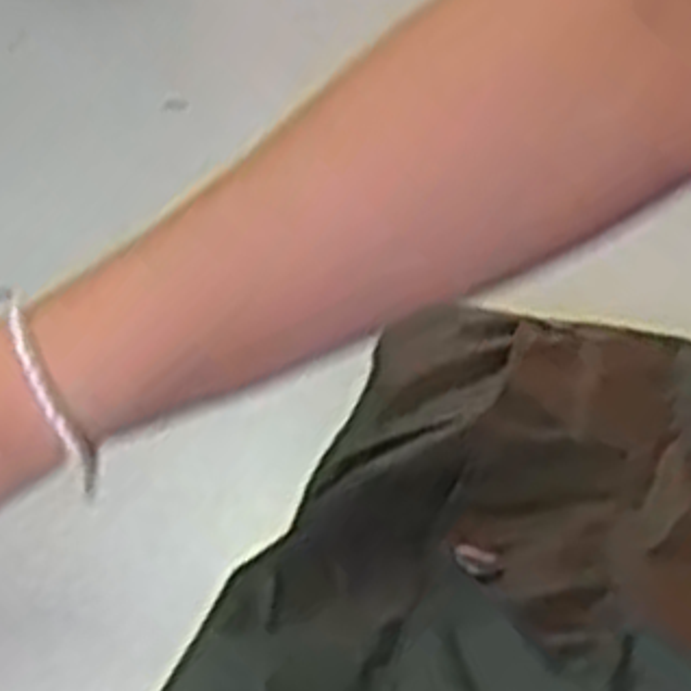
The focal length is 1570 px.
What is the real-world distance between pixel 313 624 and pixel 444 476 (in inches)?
3.07

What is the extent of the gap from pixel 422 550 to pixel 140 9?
0.825m

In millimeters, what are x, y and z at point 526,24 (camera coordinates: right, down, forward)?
(48, -85, 419)

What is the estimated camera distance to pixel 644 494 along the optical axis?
0.483m

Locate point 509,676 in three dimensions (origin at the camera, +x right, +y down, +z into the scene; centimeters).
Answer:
(3.9, 8.0, 38.2)

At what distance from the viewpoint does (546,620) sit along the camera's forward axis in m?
0.399

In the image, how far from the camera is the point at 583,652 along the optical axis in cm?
39.1

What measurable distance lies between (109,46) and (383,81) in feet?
2.423

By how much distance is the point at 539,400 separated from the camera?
515 millimetres

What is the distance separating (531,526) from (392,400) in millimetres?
76

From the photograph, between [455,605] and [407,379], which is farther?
[407,379]

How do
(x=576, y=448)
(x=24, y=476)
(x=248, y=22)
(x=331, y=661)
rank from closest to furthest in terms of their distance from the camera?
(x=331, y=661) < (x=24, y=476) < (x=576, y=448) < (x=248, y=22)

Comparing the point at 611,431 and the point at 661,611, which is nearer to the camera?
the point at 661,611

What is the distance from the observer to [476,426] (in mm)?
481

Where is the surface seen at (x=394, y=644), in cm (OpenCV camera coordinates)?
(1.2, 7.3, 38.7)

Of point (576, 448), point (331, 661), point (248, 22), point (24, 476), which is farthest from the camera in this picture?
point (248, 22)

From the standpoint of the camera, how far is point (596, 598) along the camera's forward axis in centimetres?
41.2

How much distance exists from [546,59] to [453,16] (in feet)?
0.104

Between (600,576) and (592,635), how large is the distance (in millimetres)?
30

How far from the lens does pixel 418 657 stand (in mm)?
385

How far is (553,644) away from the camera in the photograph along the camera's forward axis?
1.283 feet

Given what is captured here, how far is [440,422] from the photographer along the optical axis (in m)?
0.484
